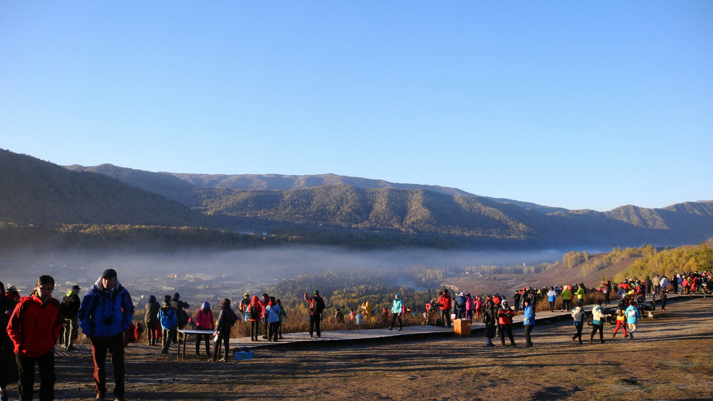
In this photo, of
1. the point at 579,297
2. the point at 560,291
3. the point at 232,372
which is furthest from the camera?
the point at 560,291

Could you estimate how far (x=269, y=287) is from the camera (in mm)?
58688

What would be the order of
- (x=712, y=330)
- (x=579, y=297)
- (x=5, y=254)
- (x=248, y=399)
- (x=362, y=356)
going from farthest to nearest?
(x=5, y=254)
(x=579, y=297)
(x=712, y=330)
(x=362, y=356)
(x=248, y=399)

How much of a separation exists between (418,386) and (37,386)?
568cm

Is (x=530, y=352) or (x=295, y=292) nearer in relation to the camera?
(x=530, y=352)

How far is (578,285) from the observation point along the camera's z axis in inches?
1042

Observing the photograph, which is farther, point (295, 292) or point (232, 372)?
point (295, 292)

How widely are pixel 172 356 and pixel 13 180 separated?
87.3 m

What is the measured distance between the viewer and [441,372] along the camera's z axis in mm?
9000

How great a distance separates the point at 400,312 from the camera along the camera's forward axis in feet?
49.1

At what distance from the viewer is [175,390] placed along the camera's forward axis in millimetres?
7004

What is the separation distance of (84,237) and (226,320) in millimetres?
65672

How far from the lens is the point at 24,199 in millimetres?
76438

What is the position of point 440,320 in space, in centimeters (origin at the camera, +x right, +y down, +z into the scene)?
(289, 415, 1698)

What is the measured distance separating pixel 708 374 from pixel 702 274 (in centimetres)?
2862

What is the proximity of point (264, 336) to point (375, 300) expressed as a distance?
137 ft

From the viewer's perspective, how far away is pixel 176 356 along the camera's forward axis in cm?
977

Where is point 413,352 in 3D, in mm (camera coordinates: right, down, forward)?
(1341, 3601, 11641)

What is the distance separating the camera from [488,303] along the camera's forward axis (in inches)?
586

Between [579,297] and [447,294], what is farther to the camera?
[579,297]

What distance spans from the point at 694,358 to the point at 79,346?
515 inches

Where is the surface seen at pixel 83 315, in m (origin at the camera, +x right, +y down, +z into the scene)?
(-3.15, 1.33, 5.69)

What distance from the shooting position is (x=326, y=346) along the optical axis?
40.7ft
